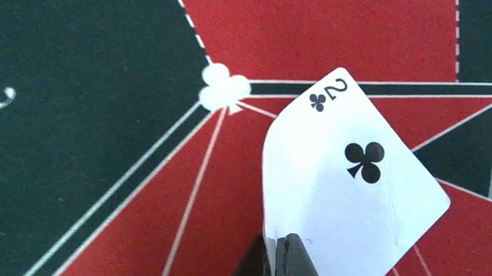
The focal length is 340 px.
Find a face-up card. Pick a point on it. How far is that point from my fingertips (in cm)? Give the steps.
Where the fingertips would meet: pixel (278, 248), depth ≈ 9.6 cm
Face-up card: pixel (345, 186), depth ≈ 10.7 cm
Ahead = object depth − fingertip depth = 10.7 − 9.6 = 1.1 cm
Right of the fingertips ≈ 2.1 cm
Down from the fingertips ≈ -1.6 cm
Straight-line distance = √(ahead² + right² + down²) = √(1.1² + 2.1² + (-1.6)²) = 2.9 cm
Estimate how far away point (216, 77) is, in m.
0.106
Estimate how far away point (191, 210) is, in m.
0.097
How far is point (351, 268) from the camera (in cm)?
10.2
